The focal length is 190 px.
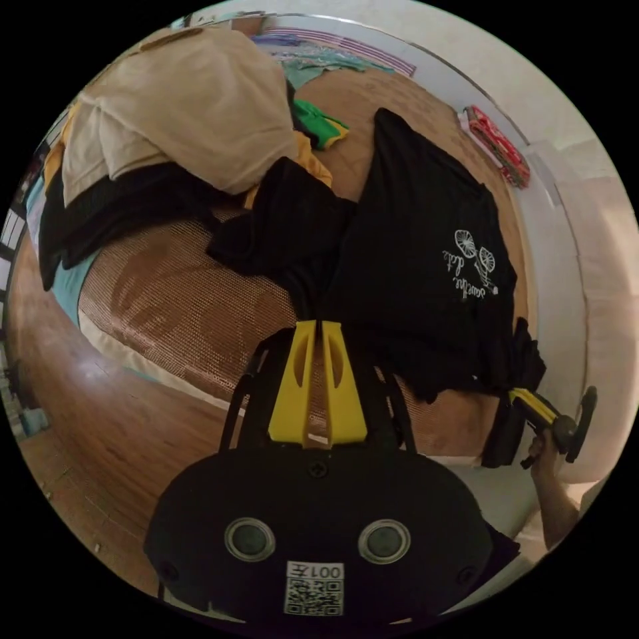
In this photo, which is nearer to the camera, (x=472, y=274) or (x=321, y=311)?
(x=321, y=311)

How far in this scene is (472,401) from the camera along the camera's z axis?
1.152ft

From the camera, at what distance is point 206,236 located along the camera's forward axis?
0.22 meters

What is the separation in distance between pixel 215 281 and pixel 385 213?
1.022ft

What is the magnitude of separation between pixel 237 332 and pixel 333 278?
0.15 metres

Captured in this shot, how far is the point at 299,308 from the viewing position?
248 millimetres

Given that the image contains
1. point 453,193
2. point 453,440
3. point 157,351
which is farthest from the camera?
point 453,193

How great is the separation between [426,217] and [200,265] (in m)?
0.45

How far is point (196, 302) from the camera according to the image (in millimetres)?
196

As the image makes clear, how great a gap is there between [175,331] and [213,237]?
134 mm

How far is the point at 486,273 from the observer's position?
0.40m

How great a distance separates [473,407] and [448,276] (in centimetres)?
32.4

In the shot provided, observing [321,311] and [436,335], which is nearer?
[321,311]

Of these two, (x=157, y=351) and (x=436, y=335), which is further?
(x=436, y=335)

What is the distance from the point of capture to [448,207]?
1.232 ft

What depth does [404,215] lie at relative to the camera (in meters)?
0.32

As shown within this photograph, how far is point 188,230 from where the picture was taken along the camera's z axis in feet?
0.67

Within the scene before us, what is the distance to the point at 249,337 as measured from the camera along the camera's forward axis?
0.21m

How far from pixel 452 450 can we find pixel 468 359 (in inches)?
8.52

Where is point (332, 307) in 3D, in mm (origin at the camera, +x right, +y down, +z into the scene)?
(11, -26, 259)

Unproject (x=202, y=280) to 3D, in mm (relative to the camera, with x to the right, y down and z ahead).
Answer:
(-154, -58, 205)

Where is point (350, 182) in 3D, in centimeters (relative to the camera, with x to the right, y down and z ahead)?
(5.1, -28.2, 30.5)

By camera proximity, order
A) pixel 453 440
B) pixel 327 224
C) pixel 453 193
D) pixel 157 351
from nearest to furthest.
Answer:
pixel 157 351, pixel 327 224, pixel 453 440, pixel 453 193
